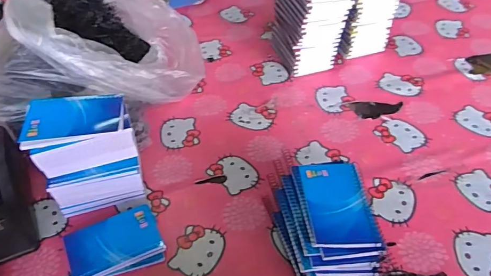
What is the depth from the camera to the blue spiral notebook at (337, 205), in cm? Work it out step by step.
Edge pixels: (292, 168), (383, 248)
Real size across the line of sight ~ 16.4 cm
Size in the image = sqrt((383 - 292)**2 + (248 - 168)**2) = 121 px
Focal length ~ 390 px
Distance from the camera = focal length * real size / size in the image = 390 * 16.4 / 121 = 52.9 cm
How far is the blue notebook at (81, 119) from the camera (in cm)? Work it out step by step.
Edge pixels: (18, 136), (127, 115)
Real size across the line of sight ~ 15.2 cm
Size in the image = sqrt((127 - 18)**2 + (136 - 115)**2) = 111 px
Distance from the camera = focal length * real size / size in the image = 390 * 15.2 / 111 = 53.4 cm
